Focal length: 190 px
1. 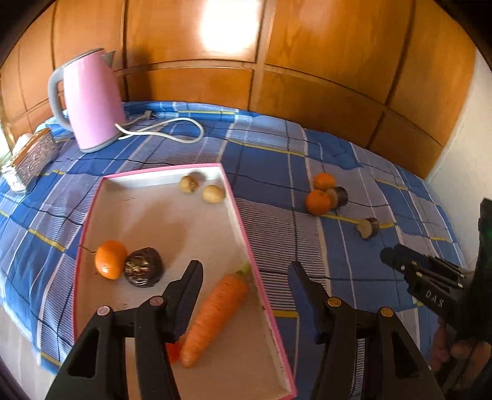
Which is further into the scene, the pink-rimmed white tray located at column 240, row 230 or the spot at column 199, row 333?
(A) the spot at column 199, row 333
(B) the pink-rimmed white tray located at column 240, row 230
B
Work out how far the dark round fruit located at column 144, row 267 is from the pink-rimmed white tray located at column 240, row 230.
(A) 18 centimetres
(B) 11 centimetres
B
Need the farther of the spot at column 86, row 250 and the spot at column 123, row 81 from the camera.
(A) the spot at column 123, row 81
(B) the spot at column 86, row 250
A
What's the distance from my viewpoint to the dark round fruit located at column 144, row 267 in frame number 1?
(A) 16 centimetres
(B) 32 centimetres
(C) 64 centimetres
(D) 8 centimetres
A
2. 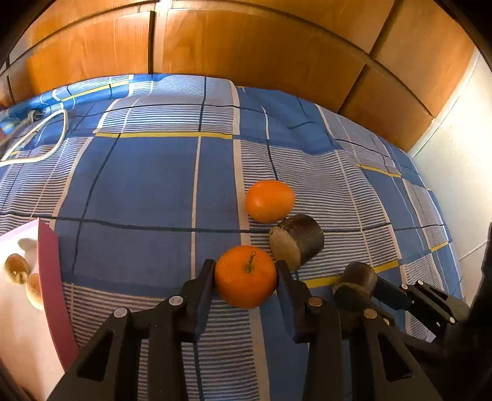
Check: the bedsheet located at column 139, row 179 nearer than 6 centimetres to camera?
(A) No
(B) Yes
A
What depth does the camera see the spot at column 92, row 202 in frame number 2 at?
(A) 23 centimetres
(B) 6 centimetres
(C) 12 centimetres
C
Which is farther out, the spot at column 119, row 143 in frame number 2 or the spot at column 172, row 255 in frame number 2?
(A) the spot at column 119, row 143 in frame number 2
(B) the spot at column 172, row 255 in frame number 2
A
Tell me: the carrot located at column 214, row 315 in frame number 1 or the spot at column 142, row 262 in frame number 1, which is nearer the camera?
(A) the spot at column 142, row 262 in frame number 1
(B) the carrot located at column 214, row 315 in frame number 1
B
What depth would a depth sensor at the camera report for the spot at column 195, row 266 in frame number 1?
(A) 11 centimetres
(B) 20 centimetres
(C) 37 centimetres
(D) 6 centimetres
A
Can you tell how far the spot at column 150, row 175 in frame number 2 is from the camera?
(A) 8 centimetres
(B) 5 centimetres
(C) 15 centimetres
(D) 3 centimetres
C
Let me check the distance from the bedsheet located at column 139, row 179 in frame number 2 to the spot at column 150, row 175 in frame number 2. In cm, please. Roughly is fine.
1 centimetre.
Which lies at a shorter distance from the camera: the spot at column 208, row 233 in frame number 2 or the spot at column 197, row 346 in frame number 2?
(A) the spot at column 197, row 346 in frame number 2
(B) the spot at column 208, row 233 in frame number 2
A
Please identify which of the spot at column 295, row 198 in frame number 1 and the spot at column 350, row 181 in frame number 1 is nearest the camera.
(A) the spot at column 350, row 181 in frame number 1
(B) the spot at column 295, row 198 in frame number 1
B
